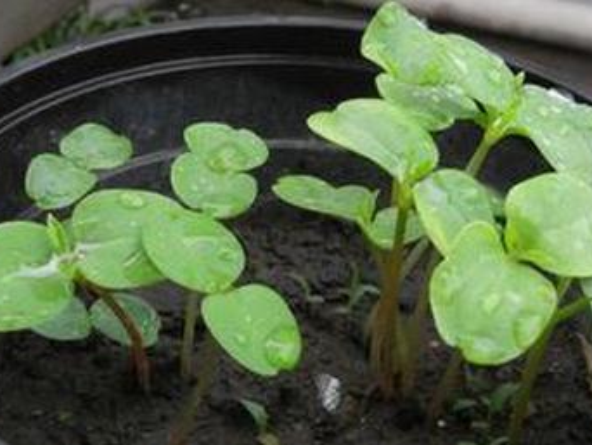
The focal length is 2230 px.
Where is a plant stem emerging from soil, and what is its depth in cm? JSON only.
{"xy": [390, 305], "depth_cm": 64.8}
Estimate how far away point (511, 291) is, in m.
0.566
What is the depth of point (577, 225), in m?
0.577
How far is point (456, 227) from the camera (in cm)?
58.2
